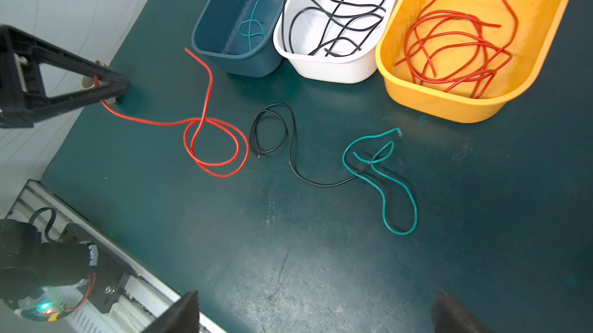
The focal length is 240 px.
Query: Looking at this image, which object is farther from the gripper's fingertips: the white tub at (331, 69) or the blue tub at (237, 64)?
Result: The blue tub
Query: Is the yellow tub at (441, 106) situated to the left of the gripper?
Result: No
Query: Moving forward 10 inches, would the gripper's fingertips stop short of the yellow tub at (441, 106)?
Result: No
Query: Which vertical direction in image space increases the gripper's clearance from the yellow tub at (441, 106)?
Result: Down
